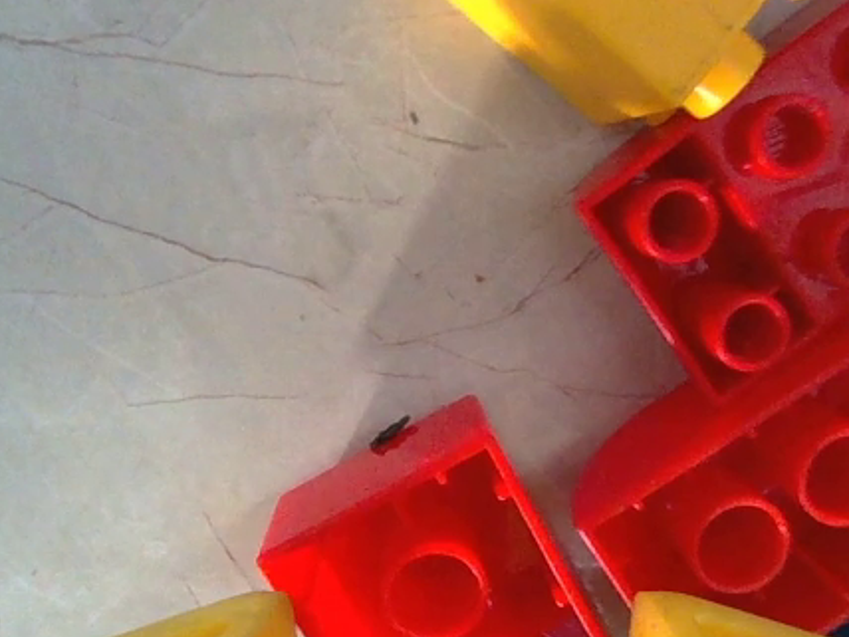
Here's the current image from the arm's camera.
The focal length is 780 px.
measured depth of the red brick seen at column 469, row 626: 10 cm
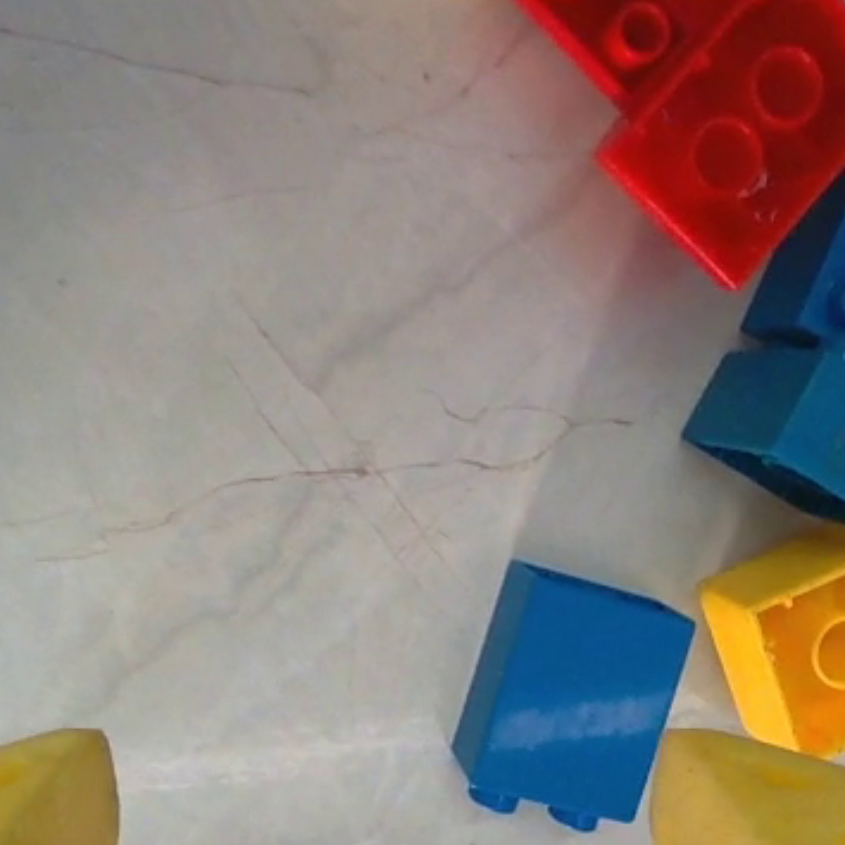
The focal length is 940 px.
measured depth of the blue lego: 16 cm
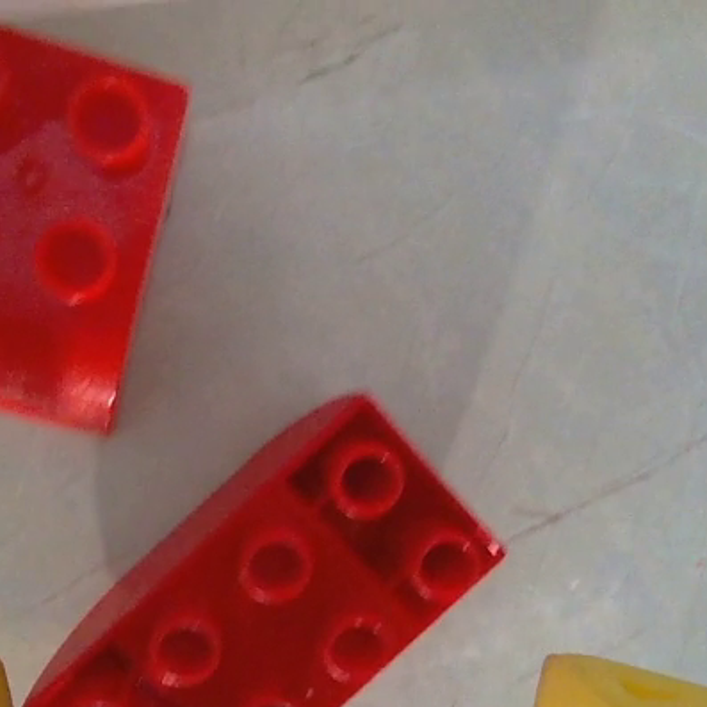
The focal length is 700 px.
measured depth of the four-stud brick seen at column 31, row 221: 8 cm
